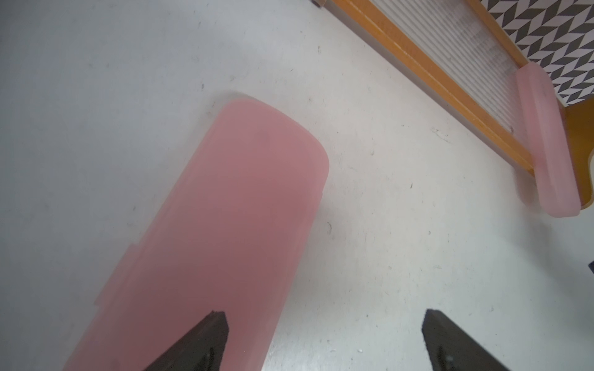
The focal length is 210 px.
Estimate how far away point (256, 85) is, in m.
0.149
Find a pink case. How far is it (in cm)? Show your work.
Position in the image: (215, 257)
Opposite edges: (149, 229), (287, 295)
Span in the image = √((287 − 149)² + (295 − 229)²) = 153 px
Physical span ≈ 8.4 cm
Depth = focal length × physical span / span in the image = 210 × 8.4 / 153 = 11.5 cm
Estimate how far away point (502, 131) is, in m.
0.254
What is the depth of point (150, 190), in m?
0.111
